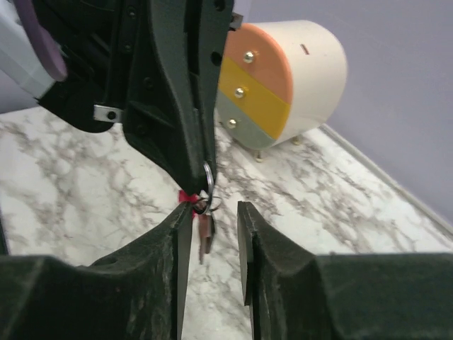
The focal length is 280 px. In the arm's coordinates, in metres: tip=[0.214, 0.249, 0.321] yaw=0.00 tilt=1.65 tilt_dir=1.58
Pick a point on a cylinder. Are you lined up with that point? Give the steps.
Cylinder: pixel (282, 81)
Going straight down, the gripper lands at: (213, 211)
Gap right in the image ≈ 0.121 m
Gap up in the image ≈ 0.342 m
Image right, in the arm's axes = (cos(yaw), sin(yaw)) = (cos(0.00), sin(0.00)) = (1.000, 0.000)
Image up, in the arm's axes = (-sin(yaw), cos(yaw)) = (0.000, 1.000)
Move = gap right * image right + gap up * image up = 0.121 * (1.000, 0.000) + 0.342 * (0.000, 1.000) = (0.121, 0.342) m
New position = tip + move = (0.214, 0.249) + (0.121, 0.342) = (0.335, 0.591) m
Length of the move = sqrt(0.121^2 + 0.342^2) = 0.363 m
Lined up (within 0.02 m)? 0.363 >= 0.02, so no
